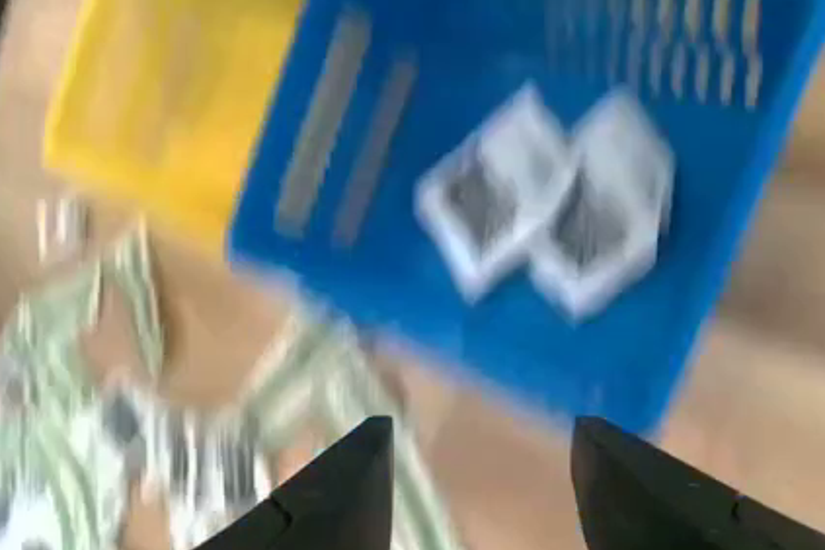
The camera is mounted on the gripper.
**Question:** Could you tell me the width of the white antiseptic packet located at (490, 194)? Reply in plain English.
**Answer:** Approximately 0.057 metres.

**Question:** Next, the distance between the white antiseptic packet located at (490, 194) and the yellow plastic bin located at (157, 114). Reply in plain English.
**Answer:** Looks like 0.200 metres.

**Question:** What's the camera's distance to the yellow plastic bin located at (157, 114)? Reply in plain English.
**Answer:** 0.321 metres.

